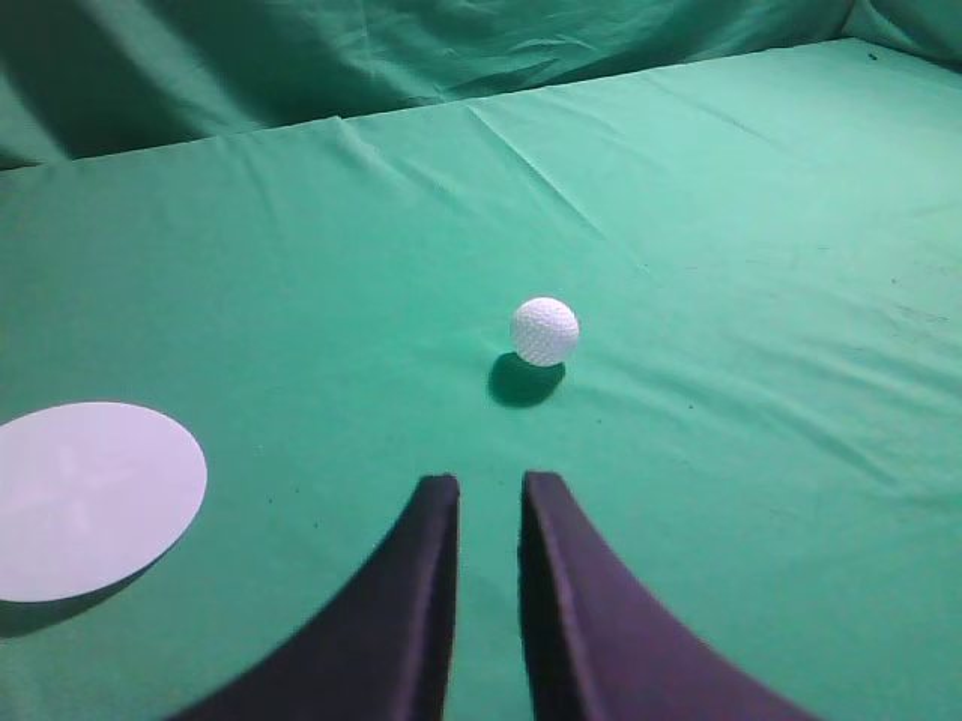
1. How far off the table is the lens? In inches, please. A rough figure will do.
The camera is at 11 inches.
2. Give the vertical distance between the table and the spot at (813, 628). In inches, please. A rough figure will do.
Its height is 0 inches.
